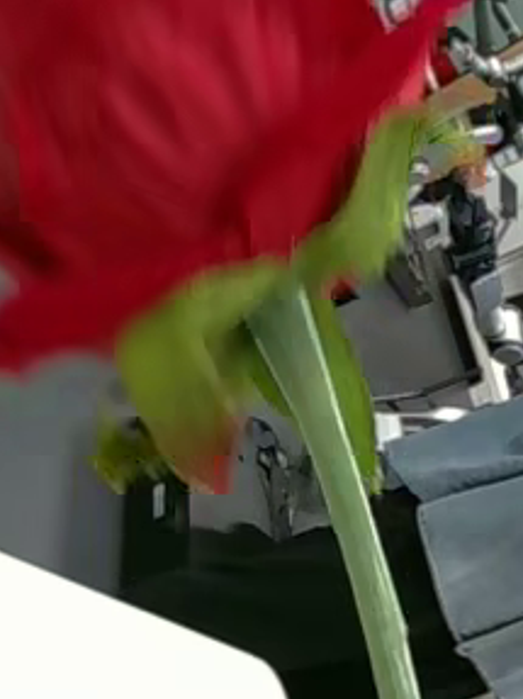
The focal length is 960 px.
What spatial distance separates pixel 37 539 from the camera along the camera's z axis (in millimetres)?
1972

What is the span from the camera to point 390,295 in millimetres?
5512

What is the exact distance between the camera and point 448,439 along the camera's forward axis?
1.329 metres

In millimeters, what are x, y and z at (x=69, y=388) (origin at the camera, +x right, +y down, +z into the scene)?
(-440, 88, 2283)

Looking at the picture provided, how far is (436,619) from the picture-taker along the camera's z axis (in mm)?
1283

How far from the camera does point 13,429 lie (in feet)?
6.707

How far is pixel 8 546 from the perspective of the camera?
6.206ft

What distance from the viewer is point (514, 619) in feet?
4.078

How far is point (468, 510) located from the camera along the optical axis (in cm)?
126.7

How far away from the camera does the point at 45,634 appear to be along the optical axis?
695mm
